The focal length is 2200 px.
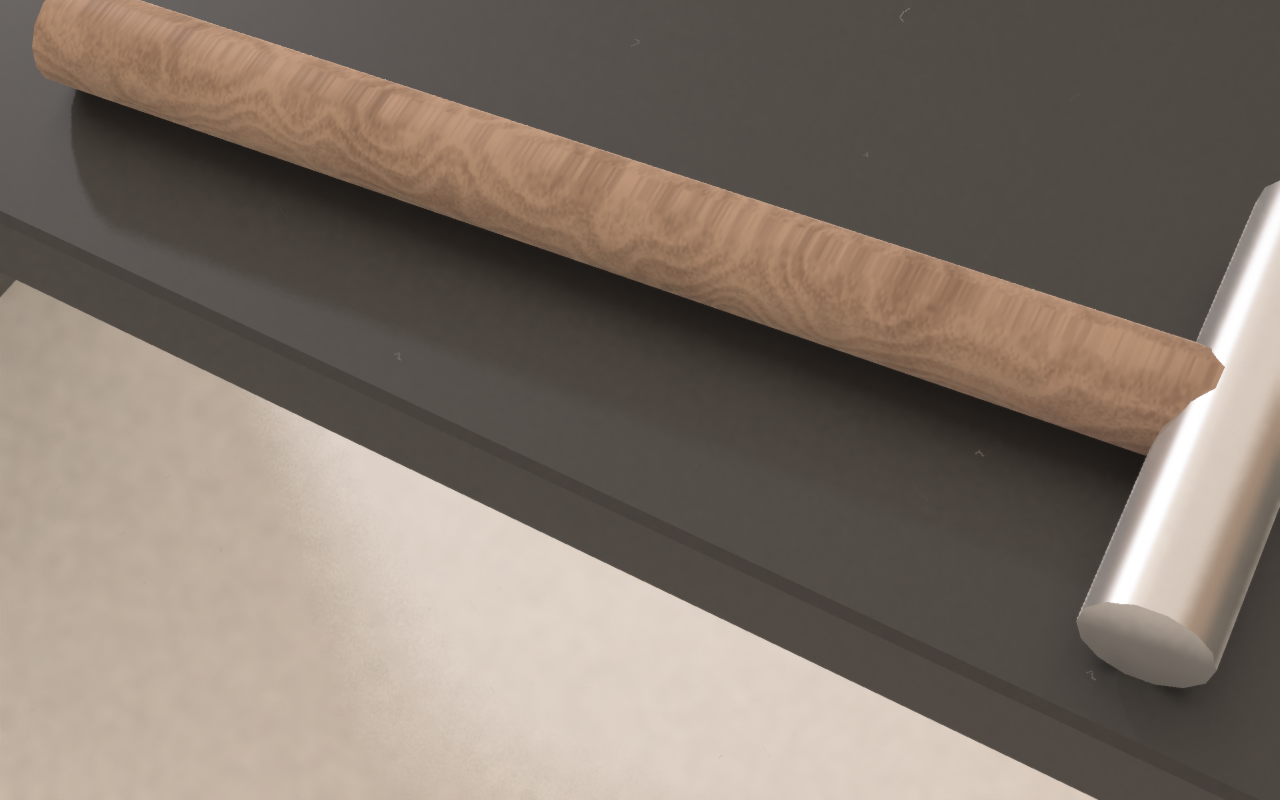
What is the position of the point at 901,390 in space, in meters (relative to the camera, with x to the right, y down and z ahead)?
(0.055, -0.002, 0.463)

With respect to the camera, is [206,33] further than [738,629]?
No

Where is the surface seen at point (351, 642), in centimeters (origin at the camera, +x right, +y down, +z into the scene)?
(-18.6, 15.6, 141.6)

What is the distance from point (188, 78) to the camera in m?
0.500

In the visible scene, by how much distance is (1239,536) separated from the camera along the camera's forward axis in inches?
16.16

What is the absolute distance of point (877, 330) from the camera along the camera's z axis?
0.449m

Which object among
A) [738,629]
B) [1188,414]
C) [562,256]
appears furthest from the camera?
[738,629]

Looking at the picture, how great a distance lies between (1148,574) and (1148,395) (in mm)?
43

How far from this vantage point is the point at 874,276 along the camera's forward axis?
44.9cm

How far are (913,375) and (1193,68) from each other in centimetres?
11.4

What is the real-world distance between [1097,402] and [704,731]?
950 mm

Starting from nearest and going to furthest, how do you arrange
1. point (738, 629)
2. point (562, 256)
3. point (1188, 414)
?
point (1188, 414), point (562, 256), point (738, 629)

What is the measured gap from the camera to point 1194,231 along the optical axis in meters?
0.481

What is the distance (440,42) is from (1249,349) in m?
0.210

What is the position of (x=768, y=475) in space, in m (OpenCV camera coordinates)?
(0.026, 0.016, 0.454)

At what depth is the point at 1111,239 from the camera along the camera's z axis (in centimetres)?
48.1

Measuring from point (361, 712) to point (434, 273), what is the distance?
36.72 inches

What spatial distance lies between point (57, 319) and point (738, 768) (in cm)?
60.9

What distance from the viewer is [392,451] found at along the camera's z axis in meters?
0.491

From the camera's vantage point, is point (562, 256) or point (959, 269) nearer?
point (959, 269)

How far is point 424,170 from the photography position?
0.482m

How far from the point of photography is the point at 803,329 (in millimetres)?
458
